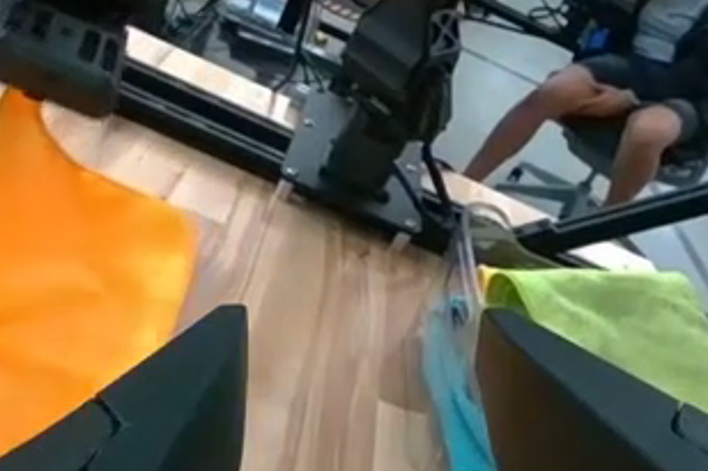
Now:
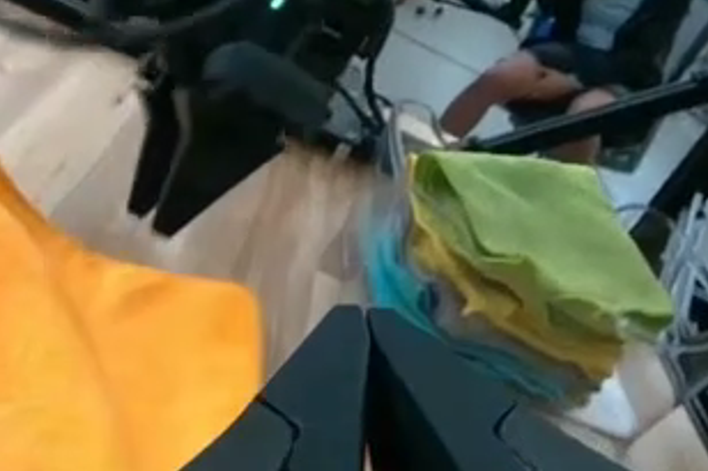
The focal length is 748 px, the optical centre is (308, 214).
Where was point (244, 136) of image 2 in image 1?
moved
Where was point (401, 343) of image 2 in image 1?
on the gripper
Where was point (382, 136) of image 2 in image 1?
[447, 229]
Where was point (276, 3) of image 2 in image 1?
moved
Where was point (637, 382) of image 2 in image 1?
out of view
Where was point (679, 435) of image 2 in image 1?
out of view
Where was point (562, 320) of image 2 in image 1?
out of view
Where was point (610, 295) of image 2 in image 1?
out of view
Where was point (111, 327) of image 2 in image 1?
out of view
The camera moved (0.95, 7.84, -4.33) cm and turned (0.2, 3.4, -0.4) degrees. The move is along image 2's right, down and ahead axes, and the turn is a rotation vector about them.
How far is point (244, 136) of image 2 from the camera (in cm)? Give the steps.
In image 1: it moved, so can't triangulate
Estimated depth ~ 39.6 cm
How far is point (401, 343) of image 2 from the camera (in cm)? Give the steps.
In image 1: it moves with the camera, so can't triangulate
Estimated depth ~ 9.0 cm
